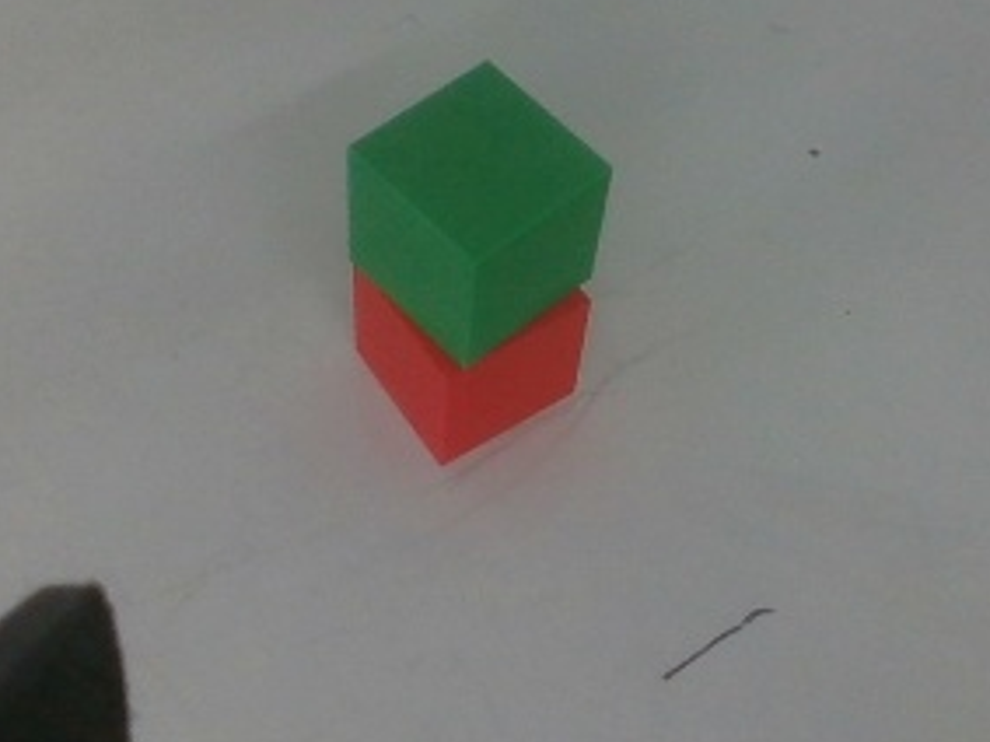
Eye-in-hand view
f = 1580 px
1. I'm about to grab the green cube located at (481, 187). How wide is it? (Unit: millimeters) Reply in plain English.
The physical width of the green cube located at (481, 187) comes out to 69 millimeters.
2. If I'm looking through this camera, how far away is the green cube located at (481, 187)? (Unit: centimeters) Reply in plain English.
The distance between the lens and the green cube located at (481, 187) is 41 centimeters.
